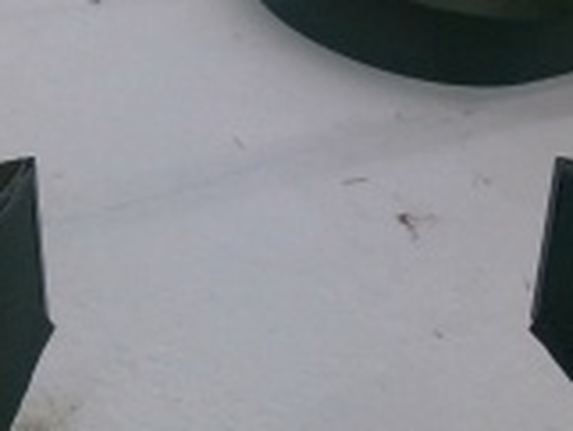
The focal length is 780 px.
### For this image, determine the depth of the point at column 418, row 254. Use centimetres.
22.8 centimetres

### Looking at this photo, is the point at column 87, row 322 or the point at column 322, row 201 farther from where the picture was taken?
the point at column 322, row 201

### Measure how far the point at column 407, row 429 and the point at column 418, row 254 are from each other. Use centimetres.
6.1 centimetres

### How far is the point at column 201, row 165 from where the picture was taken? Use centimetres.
23.7 centimetres

